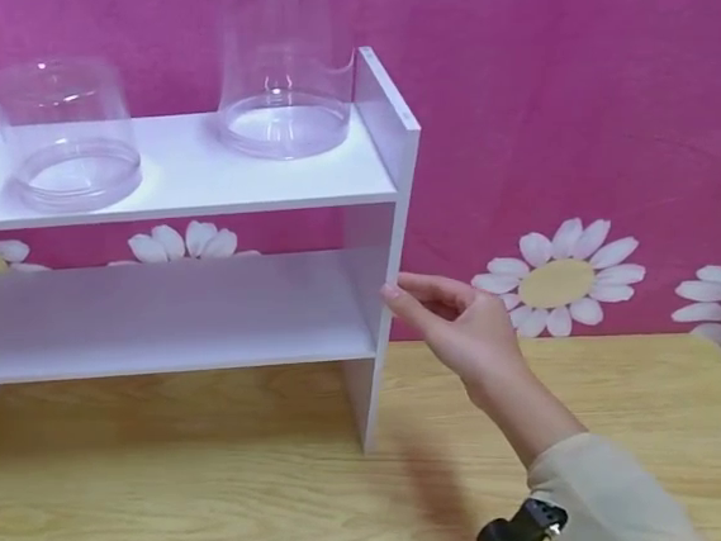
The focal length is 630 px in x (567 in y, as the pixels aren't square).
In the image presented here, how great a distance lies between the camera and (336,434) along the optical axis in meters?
0.67

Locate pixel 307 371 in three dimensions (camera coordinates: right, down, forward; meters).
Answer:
(-0.061, 0.128, 0.725)

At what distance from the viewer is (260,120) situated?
0.50 meters

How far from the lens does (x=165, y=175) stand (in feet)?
1.40

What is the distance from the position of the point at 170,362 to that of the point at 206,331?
0.151 feet

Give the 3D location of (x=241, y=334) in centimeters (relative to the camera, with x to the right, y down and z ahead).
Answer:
(-10.5, 6.3, 55.2)

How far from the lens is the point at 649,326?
80.1 cm

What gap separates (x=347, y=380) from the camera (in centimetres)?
72.2

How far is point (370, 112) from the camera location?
49.7 centimetres

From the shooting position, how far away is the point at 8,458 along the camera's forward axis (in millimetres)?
599

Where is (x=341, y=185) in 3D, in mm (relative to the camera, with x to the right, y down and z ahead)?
(-14, -63, 430)

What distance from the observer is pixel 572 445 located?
0.40 m

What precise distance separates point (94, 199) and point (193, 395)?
13.95 inches

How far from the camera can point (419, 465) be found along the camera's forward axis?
0.65 m

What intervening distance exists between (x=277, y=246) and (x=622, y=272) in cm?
37.0

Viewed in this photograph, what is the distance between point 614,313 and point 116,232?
0.56 m

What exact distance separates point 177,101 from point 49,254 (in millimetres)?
215

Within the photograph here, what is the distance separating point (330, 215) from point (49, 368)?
31.7 centimetres
